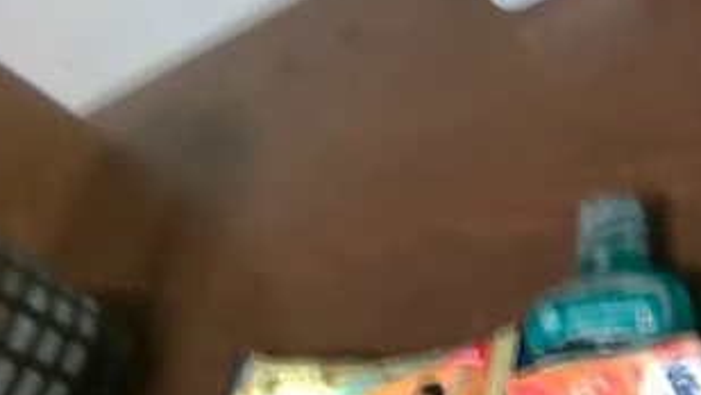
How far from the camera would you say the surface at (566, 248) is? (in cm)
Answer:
37.2 centimeters
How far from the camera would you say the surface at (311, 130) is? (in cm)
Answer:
61.5 centimeters
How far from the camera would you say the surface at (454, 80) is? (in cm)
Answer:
51.9 centimeters
